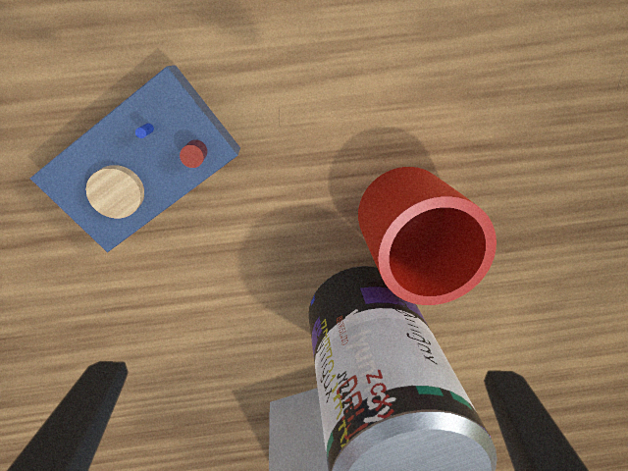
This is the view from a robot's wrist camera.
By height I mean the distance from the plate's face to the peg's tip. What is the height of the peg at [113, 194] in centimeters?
0.7 cm
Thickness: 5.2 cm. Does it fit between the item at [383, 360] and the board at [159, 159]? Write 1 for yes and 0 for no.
1
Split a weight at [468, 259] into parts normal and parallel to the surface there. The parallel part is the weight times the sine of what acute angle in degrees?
90°
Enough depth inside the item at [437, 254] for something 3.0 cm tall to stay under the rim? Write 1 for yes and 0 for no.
1
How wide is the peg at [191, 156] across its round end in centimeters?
1.1 cm
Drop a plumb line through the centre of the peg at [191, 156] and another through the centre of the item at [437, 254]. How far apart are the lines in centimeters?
12.0 cm
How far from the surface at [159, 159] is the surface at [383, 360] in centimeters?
14.1 cm
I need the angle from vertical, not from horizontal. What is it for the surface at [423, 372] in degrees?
0°
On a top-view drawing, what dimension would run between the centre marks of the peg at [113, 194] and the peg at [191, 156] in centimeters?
4.4 cm
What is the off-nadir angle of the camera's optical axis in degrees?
24°
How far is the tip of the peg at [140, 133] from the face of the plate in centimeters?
1.3 cm
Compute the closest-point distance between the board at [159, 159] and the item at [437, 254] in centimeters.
7.3 cm
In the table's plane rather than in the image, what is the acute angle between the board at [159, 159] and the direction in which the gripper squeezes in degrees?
37°
